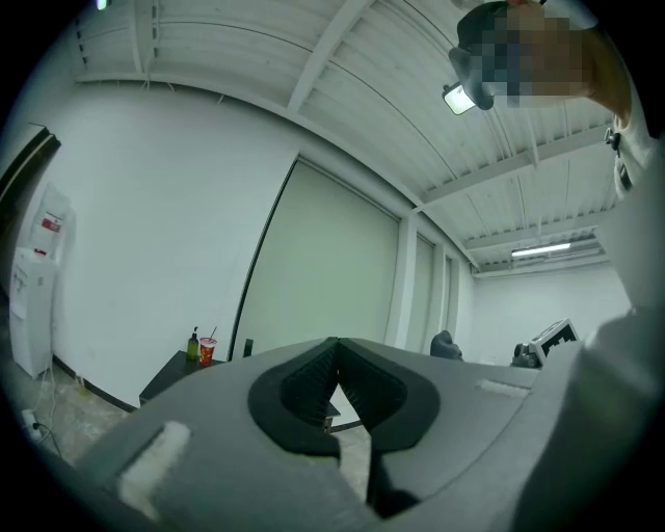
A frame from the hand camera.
Operator: How far is the red cup near (208, 350) to the spot at (345, 309)?
A: 1.89 metres B: 1.09 metres
Robot: B
Operator: Tell me the distance between the camera and the red cup near (208, 350).
A: 0.58 metres B: 0.99 metres
Robot: A
Operator: The spot at (281, 223) from the spot at (299, 182), distance?
A: 0.46 metres B: 0.90 metres
Robot: A
Operator: How far back from the lens is the spot at (281, 223)?
A: 2.53 metres B: 1.21 metres
Robot: B
Operator: Is the spot at (345, 309) or is the spot at (273, 272) the farther one from the camera?
A: the spot at (345, 309) B: the spot at (273, 272)
Robot: A
Operator: Depth comparison between the spot at (464, 268) and the spot at (299, 182): which is farther?
A: the spot at (299, 182) B: the spot at (464, 268)
Robot: B
